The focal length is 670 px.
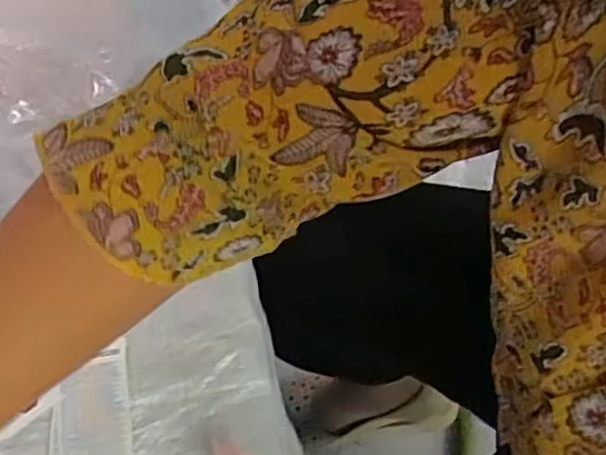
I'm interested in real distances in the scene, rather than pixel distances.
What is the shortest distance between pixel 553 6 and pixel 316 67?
85 millimetres

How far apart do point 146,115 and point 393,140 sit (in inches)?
4.07

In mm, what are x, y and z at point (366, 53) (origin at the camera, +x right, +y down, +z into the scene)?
(23, -64, 247)

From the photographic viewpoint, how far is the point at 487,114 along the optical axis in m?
0.26

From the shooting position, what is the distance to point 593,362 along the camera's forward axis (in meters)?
0.29

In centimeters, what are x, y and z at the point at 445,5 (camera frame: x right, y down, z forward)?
(4.9, -7.7, 23.3)

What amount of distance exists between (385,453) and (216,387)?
0.56 metres

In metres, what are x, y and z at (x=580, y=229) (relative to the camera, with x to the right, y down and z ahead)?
(0.106, 0.000, 0.268)

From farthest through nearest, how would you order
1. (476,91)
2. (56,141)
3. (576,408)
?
(576,408) → (56,141) → (476,91)

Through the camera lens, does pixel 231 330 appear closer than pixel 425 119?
No

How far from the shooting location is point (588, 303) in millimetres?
280

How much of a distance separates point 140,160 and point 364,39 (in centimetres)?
10.3

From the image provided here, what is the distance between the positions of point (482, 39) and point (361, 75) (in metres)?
0.04

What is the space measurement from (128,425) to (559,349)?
21.9 cm

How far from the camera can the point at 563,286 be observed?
29.6 cm

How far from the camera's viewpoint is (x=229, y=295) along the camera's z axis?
398 millimetres

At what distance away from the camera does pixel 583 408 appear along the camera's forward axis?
1.013 ft

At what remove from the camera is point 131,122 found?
0.28 metres

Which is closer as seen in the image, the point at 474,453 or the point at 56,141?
the point at 56,141

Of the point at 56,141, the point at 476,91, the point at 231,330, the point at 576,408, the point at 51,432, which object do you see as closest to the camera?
the point at 476,91

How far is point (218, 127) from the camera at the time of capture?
26.6 cm

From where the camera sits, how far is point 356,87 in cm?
25.2

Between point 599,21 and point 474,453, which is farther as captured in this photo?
point 474,453
